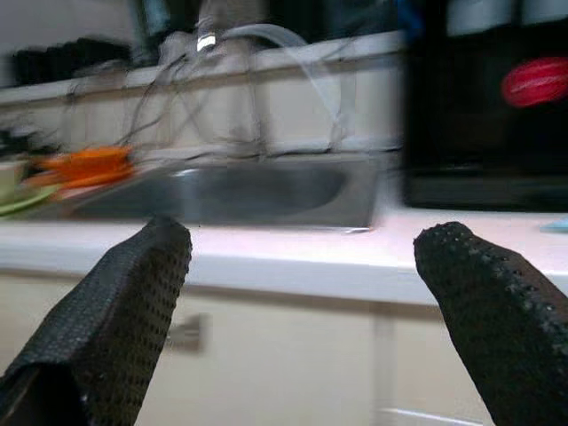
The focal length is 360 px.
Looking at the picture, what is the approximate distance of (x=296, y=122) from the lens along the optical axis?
846 mm

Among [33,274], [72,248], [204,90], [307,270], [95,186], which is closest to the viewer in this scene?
[307,270]

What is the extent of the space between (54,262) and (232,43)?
1.975ft

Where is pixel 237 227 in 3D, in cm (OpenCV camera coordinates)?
(-5.4, 2.0, 40.9)

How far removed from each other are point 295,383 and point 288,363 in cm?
2.7

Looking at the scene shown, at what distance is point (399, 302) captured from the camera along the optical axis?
31.0 cm

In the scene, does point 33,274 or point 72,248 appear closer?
point 72,248

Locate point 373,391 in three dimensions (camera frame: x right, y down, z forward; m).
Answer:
(0.089, 0.183, 0.361)

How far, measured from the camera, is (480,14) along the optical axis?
0.37 metres

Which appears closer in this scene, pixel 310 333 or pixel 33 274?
pixel 310 333

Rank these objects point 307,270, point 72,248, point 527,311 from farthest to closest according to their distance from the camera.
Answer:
1. point 72,248
2. point 307,270
3. point 527,311

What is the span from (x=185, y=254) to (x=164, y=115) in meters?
0.94

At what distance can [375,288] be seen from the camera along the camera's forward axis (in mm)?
312

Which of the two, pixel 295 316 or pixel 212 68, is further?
pixel 212 68

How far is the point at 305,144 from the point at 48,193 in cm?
53.9

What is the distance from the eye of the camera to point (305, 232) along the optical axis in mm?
379

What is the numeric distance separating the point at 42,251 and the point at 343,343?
36.9 cm

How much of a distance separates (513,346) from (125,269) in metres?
0.07

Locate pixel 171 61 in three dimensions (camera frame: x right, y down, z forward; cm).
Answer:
(-27.8, -36.4, 87.9)

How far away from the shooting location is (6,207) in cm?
59.4

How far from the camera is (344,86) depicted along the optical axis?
0.79 metres

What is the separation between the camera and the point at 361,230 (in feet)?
1.20

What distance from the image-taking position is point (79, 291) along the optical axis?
66mm
